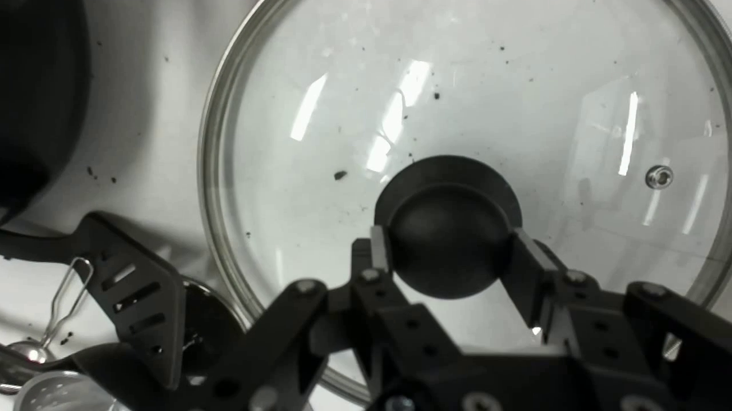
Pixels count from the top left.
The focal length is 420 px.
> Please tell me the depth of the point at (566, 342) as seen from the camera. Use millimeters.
103 millimeters
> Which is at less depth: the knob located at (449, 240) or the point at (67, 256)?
The knob located at (449, 240)
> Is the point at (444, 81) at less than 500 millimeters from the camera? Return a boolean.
True
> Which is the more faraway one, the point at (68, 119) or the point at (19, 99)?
The point at (68, 119)
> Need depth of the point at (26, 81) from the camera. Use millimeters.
182 millimeters
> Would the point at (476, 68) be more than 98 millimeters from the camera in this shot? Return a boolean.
True
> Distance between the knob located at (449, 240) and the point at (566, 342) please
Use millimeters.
64 millimeters
